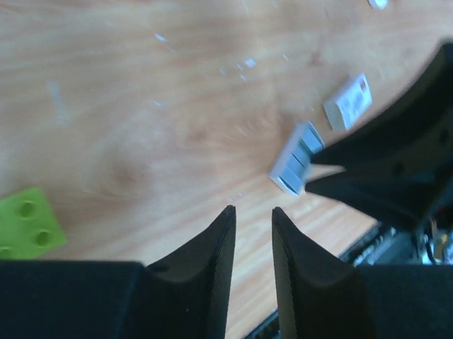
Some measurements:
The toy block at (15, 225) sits 0.152 m from the camera.
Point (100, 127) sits 0.178 m from the camera.
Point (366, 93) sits 0.295 m from the camera.
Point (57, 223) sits 0.171 m from the camera.
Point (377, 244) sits 0.367 m from the camera.
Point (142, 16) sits 0.185 m from the camera.
